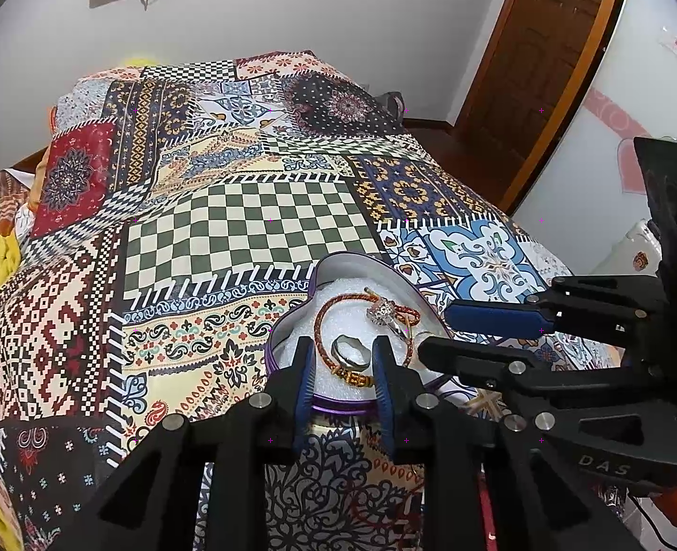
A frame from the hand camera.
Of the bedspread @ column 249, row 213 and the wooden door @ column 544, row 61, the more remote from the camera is the wooden door.
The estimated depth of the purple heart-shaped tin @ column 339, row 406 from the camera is twelve centimetres.
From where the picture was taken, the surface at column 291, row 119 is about fifty-one centimetres away.
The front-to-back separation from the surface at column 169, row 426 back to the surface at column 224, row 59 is ninety-two centimetres.
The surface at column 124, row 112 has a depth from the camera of thirty-six centimetres.
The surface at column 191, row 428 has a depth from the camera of seven centimetres.
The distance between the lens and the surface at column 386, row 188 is twenty-nine centimetres.
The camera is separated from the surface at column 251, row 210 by twenty-three centimetres.
